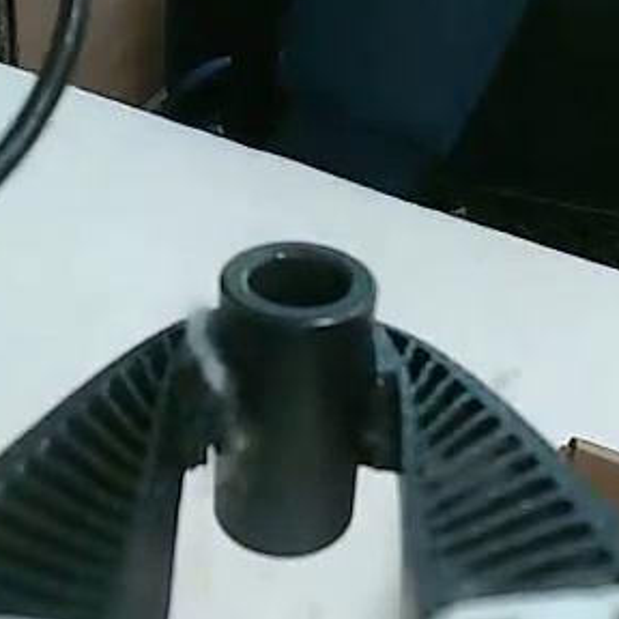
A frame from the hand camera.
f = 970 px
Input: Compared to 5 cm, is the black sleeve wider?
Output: no
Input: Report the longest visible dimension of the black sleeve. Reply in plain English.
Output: The longest side of the black sleeve is approximately 4.1 cm.
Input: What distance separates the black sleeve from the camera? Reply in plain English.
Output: The distance between the lens and the black sleeve is 11.8 cm.
